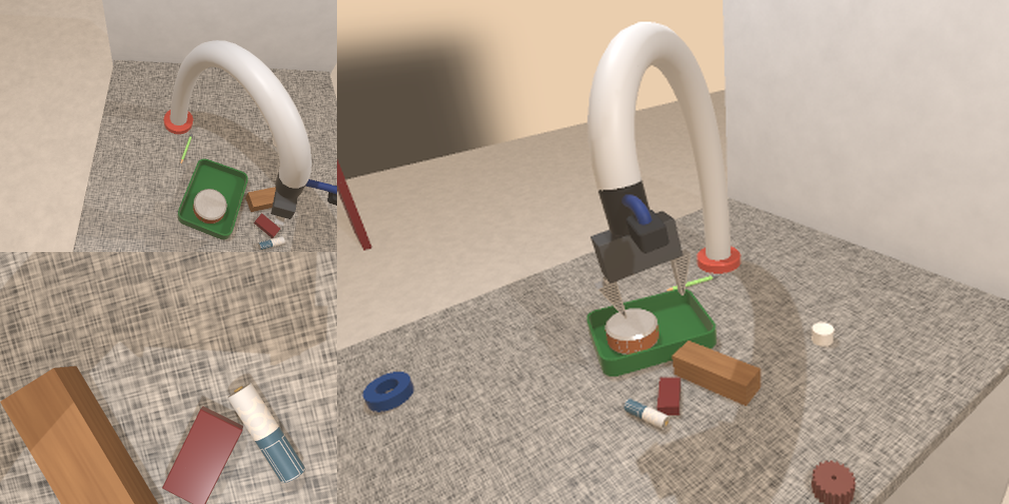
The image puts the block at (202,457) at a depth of 27.4cm.
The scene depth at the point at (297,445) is 28.0cm.
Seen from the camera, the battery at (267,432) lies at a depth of 26.5cm.
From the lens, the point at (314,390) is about 27.6cm away.
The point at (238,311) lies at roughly 28.1cm from the camera.
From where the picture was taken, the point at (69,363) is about 30.4cm away.
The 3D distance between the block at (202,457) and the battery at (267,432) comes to 4.3cm.
